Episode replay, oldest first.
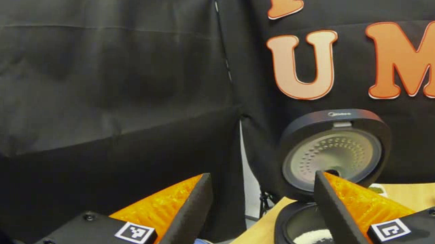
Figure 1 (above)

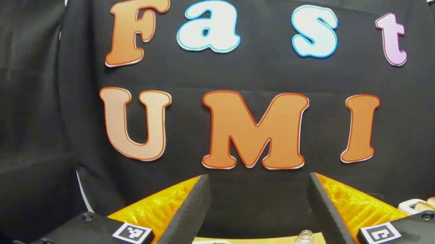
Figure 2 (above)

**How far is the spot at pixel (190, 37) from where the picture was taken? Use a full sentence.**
The estimated depth of the spot at pixel (190, 37) from the camera is 612 millimetres.

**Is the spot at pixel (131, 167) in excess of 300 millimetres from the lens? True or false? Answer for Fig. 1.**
true

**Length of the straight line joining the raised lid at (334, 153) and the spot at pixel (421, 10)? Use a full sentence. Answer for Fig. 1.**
The actual distance between the raised lid at (334, 153) and the spot at pixel (421, 10) is close to 702 millimetres.

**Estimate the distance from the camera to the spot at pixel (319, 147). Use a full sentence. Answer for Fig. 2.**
The spot at pixel (319, 147) appears at a camera distance of 632 millimetres.

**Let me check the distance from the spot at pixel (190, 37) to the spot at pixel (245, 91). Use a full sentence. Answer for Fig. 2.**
Taking depth into account, the spot at pixel (190, 37) and the spot at pixel (245, 91) are 253 millimetres apart.

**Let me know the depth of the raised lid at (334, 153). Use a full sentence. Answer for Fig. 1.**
Seen from the camera, the raised lid at (334, 153) lies at a depth of 397 millimetres.

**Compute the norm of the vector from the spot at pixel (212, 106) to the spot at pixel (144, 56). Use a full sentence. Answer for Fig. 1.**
The spot at pixel (144, 56) lies at a distance from the spot at pixel (212, 106) of about 434 millimetres.

